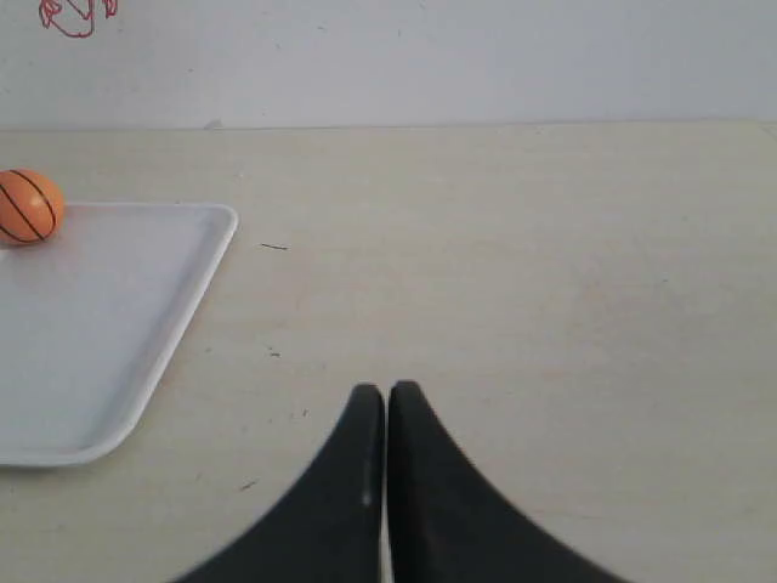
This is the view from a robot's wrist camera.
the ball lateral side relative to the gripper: Left
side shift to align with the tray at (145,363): 5 inches to the left
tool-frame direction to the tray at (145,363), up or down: Down
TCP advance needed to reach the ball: 12 inches
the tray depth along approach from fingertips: 8 inches
